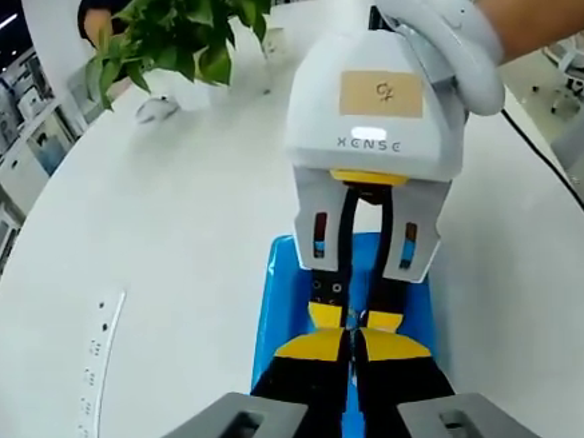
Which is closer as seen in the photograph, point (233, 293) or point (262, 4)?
point (233, 293)

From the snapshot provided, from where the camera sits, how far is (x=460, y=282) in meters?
0.220

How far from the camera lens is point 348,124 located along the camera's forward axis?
0.078 meters

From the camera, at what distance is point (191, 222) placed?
13.70 inches

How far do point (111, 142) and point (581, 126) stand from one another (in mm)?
940

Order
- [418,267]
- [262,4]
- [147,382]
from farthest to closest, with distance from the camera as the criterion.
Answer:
[262,4]
[147,382]
[418,267]

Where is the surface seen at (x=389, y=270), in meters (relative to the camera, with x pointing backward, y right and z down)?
(-0.152, 0.054, 0.030)

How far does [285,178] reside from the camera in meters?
0.356

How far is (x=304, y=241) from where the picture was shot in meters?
0.165

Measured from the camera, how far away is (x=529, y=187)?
0.824ft

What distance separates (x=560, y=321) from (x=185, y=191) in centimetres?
47.8

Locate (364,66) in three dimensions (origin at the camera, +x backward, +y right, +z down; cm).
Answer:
(-7.6, 2.1, -4.7)

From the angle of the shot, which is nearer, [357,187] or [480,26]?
[480,26]

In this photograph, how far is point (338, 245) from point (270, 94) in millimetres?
441

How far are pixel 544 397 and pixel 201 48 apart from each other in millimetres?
635

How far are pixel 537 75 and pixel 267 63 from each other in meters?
2.695

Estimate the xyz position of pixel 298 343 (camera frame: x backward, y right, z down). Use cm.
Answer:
(-9.5, 0.1, 4.5)

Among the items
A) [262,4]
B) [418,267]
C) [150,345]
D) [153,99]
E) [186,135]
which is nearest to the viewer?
[418,267]

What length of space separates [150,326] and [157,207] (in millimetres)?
179

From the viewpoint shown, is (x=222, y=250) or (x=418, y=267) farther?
(x=222, y=250)

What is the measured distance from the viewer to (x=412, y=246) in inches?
5.75

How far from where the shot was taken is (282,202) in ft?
1.087

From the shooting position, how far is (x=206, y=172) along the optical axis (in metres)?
0.403
